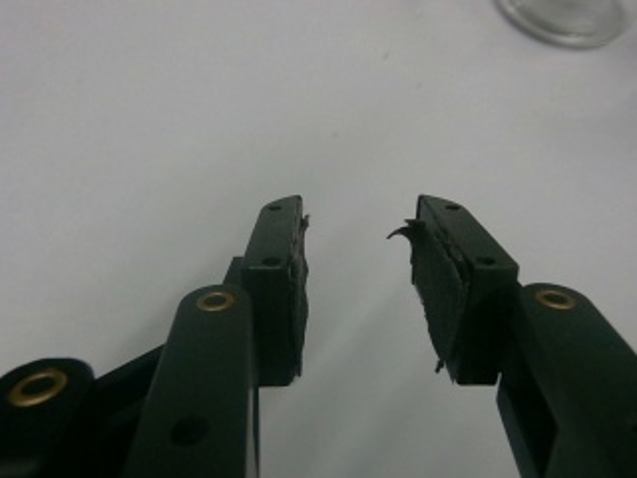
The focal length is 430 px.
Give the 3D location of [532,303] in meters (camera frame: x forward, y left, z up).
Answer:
(0.072, -0.036, -0.011)

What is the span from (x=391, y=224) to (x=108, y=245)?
106 mm

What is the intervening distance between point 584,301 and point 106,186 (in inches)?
6.36

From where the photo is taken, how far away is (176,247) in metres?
0.159

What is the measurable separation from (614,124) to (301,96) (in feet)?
0.492

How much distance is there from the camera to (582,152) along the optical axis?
0.193 metres

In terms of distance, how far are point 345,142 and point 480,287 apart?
0.397ft

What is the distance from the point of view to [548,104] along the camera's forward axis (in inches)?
8.03

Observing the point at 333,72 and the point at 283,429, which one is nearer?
the point at 283,429

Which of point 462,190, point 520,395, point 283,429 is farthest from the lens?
point 462,190

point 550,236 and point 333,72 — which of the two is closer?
point 550,236

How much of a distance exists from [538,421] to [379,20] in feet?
0.674

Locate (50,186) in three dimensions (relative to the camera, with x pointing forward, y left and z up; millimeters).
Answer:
(166, 101, 20)

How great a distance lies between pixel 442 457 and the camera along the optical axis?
5.36 inches

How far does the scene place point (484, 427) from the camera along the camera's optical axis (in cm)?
14.1

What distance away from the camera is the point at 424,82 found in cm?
20.3

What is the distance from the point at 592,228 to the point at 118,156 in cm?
19.6

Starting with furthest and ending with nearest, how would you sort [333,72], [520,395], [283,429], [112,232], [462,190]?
[333,72] > [462,190] > [112,232] > [283,429] > [520,395]

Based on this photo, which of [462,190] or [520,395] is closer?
[520,395]

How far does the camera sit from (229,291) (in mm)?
77

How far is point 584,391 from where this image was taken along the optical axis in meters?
0.053

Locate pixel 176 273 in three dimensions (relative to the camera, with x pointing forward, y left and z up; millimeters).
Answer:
(155, 51, -12)

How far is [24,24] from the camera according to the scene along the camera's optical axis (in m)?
0.196
